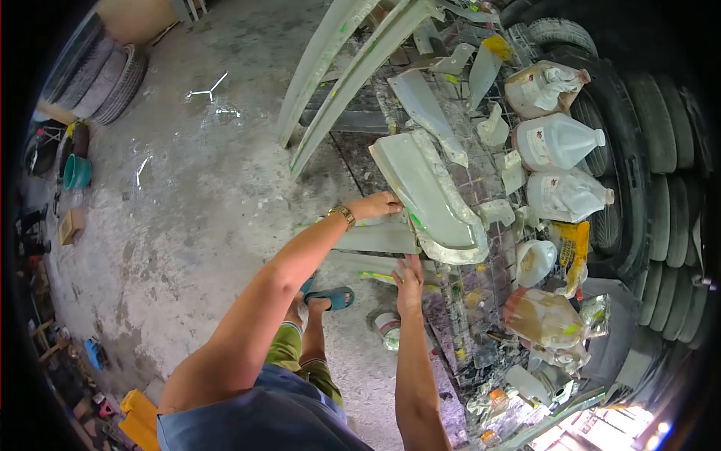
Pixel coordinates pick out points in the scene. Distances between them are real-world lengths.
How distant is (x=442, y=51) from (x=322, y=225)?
1.800 feet

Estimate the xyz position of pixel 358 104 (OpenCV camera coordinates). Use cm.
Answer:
(-4.6, -59.8, 97.9)

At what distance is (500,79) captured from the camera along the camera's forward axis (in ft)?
1.76

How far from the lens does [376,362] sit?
1344mm

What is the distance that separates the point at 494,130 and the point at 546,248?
362mm

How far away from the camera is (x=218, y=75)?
99.3 centimetres

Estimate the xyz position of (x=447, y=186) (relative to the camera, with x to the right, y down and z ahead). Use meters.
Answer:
(0.170, -0.094, 0.466)

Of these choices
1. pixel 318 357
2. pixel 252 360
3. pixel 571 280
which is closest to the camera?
pixel 252 360

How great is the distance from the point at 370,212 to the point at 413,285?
182 mm

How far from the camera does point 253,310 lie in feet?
0.79

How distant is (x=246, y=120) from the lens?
106.9 cm

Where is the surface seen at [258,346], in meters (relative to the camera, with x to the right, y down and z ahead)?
(-0.121, 0.128, 0.210)

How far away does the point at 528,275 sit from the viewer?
0.55 m

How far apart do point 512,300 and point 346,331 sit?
0.99 meters

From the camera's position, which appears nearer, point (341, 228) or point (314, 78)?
point (341, 228)

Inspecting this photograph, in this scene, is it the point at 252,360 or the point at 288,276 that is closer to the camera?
the point at 252,360

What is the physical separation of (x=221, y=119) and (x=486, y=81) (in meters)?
1.33

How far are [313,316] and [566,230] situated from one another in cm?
111.3

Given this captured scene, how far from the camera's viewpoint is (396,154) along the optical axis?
0.44 metres

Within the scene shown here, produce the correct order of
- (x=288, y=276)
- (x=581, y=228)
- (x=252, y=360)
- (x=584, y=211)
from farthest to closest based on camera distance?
(x=581, y=228)
(x=584, y=211)
(x=288, y=276)
(x=252, y=360)

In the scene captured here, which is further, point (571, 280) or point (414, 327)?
point (571, 280)

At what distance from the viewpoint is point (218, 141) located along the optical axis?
1.03 meters

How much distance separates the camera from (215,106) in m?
1.00
